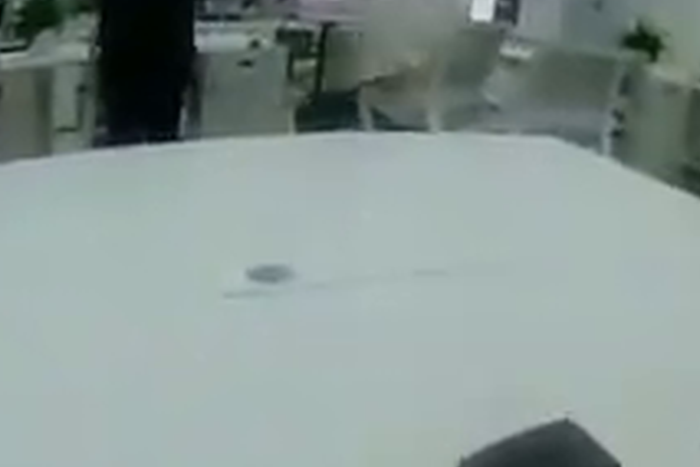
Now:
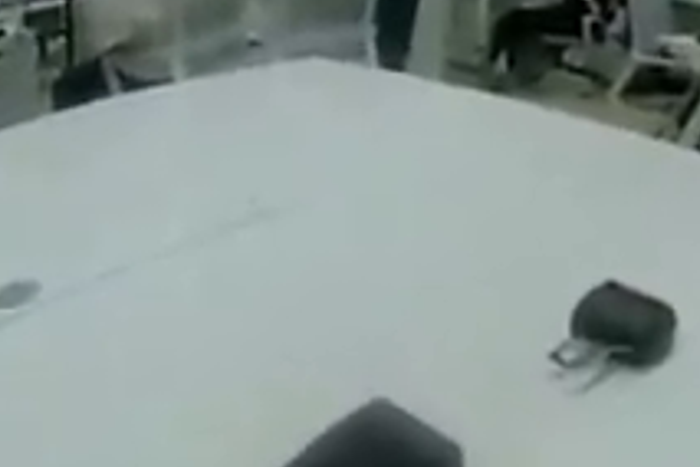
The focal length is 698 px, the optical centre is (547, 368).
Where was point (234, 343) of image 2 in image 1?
[456, 357]
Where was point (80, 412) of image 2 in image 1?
[320, 375]
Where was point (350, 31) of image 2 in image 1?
[590, 116]
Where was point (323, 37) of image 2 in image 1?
[564, 118]
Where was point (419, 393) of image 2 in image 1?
[597, 423]
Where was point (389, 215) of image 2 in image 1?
[600, 289]
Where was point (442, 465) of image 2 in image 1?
out of view
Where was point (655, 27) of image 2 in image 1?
out of view
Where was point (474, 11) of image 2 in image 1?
out of view
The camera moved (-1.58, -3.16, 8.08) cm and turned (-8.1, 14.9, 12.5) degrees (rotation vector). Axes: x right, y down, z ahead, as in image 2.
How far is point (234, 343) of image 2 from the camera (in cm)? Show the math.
In image 1: (456, 357)
Lens distortion: too large to triangulate
Depth ≈ 35.9 cm
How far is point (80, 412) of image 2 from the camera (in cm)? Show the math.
In image 1: (320, 375)
Lens distortion: too large to triangulate
Depth ≈ 29.2 cm
